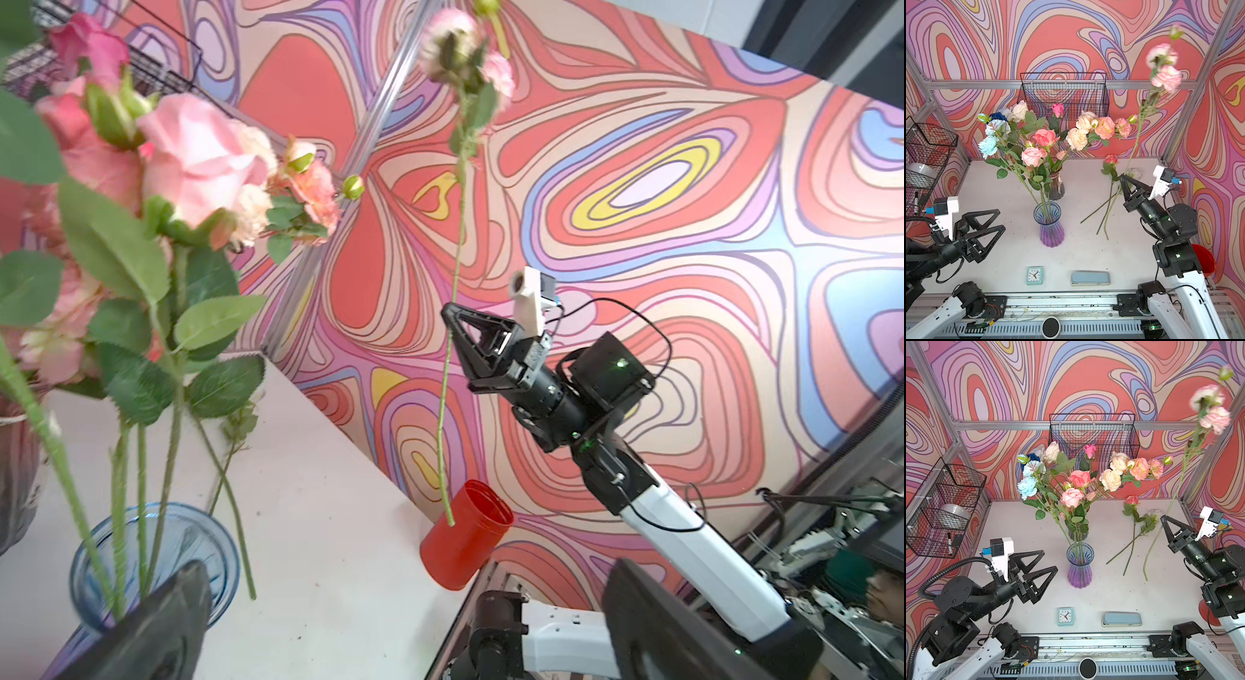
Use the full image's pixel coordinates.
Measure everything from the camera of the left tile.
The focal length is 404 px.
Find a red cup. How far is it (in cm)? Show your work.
Pixel: (463, 543)
Endpoints: (434, 579), (495, 494)
Size in the image = √((495 − 434)² + (579 − 494)²) = 105 px
True size ≈ 18.3 cm
Depth = focal length × true size / size in the image = 404 × 18.3 / 105 = 70.4 cm
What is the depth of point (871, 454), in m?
0.585
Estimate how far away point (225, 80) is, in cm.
65.4
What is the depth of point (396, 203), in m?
0.912
